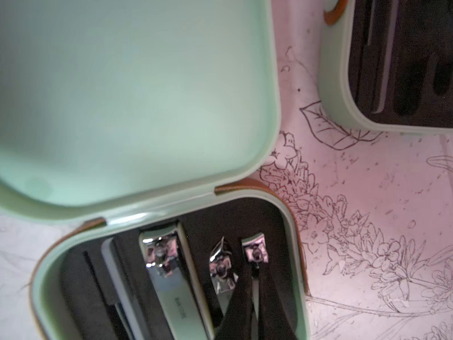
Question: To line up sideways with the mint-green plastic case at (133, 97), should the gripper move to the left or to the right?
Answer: left

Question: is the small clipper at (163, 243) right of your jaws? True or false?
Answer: false

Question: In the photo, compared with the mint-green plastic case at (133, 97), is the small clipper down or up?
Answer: down

